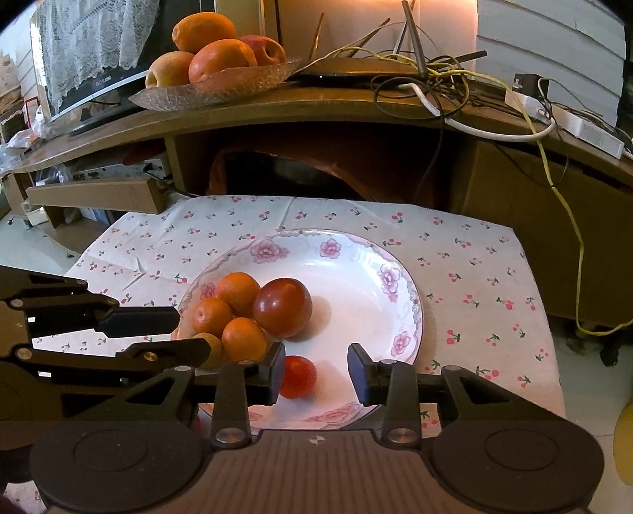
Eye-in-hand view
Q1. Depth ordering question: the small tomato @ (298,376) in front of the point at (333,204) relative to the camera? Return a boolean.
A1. True

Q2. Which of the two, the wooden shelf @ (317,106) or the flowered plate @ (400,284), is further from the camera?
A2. The wooden shelf

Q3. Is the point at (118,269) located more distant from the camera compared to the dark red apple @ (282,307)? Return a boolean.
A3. True

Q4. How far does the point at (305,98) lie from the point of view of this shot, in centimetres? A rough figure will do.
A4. Approximately 28 centimetres

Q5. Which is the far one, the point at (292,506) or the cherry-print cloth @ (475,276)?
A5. The cherry-print cloth @ (475,276)

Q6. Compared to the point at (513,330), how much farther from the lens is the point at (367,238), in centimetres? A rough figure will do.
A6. Approximately 10 centimetres

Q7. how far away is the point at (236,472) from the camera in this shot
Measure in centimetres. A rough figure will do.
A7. Approximately 4 centimetres

